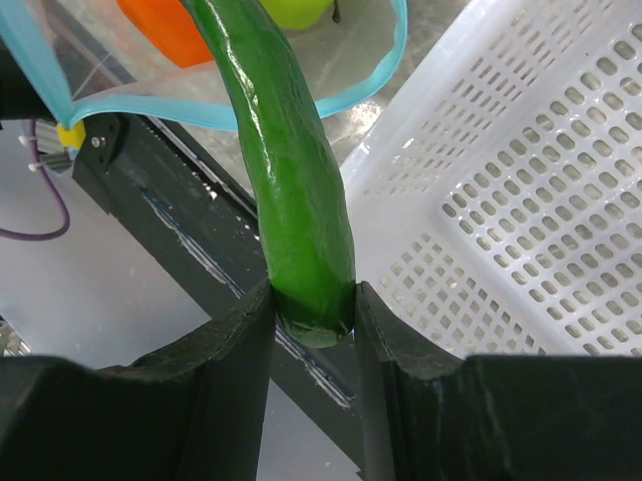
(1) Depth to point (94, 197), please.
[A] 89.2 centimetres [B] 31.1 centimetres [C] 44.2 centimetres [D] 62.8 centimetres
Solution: C
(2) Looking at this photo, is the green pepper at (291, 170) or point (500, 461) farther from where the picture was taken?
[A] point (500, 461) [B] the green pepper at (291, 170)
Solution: B
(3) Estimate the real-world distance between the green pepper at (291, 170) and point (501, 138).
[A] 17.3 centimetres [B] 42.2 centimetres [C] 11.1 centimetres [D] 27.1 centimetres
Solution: A
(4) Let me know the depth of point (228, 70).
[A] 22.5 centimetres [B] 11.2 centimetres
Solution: B
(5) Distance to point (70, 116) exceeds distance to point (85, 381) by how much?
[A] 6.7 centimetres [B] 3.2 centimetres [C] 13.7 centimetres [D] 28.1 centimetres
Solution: C
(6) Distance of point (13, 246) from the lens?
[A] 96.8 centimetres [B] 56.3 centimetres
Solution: B
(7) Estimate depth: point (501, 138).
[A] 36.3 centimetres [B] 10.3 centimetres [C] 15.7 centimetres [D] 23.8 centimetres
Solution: D
